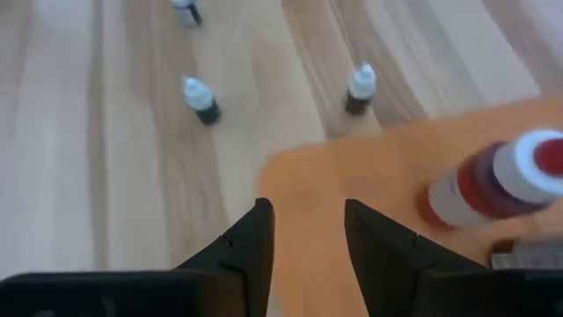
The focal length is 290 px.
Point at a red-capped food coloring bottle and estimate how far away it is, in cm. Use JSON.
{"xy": [505, 184], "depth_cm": 12.0}
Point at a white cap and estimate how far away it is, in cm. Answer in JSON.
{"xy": [362, 82], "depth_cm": 19.4}
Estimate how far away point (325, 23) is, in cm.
26.3
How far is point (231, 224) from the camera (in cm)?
20.8
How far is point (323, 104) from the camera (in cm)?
23.5
